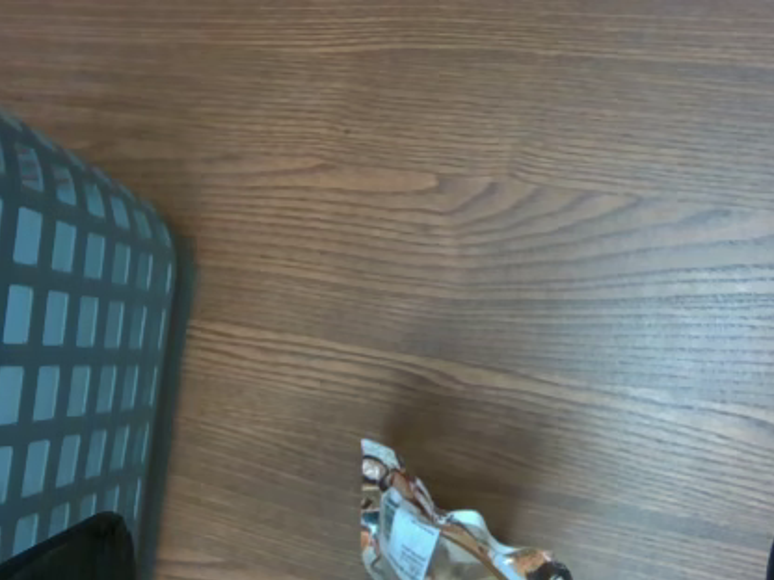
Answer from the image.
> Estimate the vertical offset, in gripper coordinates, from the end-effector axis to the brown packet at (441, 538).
The gripper's vertical error to the brown packet at (441, 538), expressed in its own frame, is 14.8 centimetres down.
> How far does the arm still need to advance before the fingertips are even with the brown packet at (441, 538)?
Along where the gripper points, the separation between its tips and the brown packet at (441, 538) is 15.4 centimetres.
